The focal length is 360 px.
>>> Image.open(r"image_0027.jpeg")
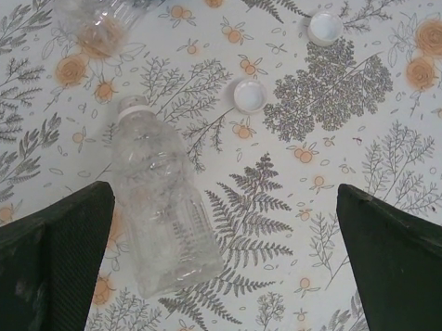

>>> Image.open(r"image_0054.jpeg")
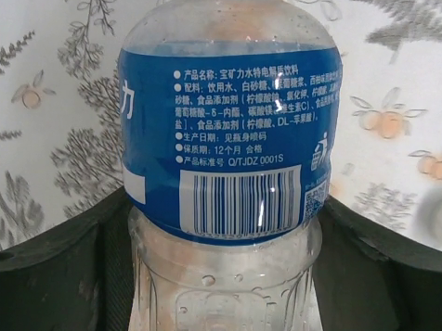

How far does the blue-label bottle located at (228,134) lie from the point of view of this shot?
8.2 cm
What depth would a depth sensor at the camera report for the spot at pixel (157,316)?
11.0 cm
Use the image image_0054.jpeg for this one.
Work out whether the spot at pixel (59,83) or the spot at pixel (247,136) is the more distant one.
the spot at pixel (59,83)
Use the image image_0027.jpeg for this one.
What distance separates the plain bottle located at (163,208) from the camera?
32.1 cm
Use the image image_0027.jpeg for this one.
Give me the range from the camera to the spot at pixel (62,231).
10.8 cm
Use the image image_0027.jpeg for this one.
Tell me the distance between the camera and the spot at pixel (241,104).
33.1 cm
